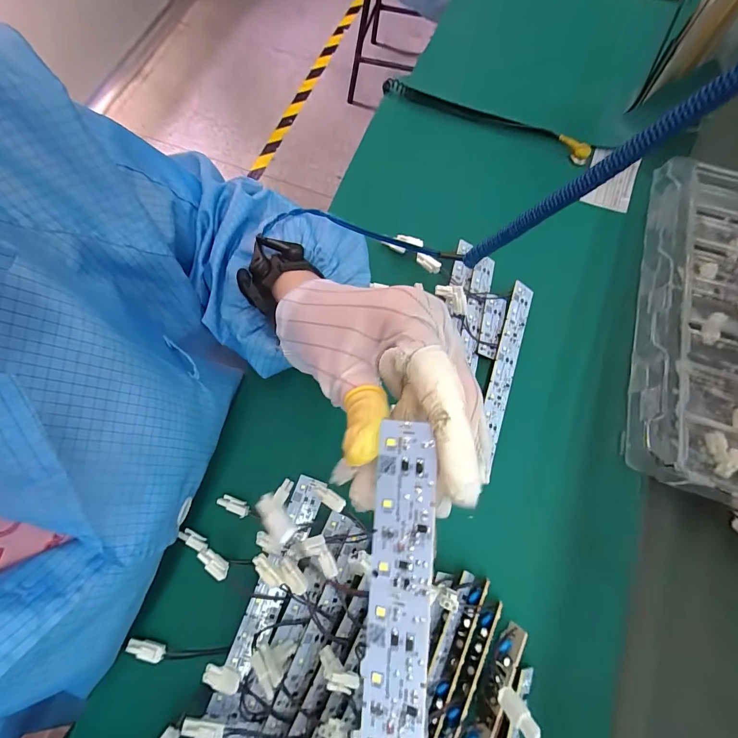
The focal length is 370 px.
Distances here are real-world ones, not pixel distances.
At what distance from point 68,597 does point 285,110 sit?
1855 millimetres

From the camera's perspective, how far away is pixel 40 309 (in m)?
0.17

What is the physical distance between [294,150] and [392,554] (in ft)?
6.01

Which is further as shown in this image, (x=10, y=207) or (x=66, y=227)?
(x=66, y=227)

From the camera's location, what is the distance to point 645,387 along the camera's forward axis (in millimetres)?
281

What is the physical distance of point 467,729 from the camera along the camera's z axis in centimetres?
26.2

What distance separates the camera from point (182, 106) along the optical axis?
5.210 ft

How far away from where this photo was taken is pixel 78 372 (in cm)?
18.4

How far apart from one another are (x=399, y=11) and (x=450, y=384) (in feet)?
6.34

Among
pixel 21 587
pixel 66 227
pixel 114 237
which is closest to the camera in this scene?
pixel 21 587

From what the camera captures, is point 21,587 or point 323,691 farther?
point 323,691

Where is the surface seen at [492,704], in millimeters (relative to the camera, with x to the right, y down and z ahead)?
(86, 233, 259)

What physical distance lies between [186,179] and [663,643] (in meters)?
0.67

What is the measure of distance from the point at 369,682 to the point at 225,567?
0.577 feet

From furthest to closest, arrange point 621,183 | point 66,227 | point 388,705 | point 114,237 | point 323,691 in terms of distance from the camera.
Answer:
point 621,183 > point 323,691 > point 114,237 > point 66,227 > point 388,705

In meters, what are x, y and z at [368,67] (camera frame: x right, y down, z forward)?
(-0.001, -1.160, 1.433)

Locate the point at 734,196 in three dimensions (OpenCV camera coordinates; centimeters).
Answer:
(34.3, -16.2, 35.0)

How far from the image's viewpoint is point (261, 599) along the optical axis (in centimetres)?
28.7

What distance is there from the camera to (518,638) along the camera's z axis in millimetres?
271

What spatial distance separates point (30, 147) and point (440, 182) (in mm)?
487

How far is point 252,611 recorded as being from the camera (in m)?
0.28

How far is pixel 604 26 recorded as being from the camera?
0.57 meters
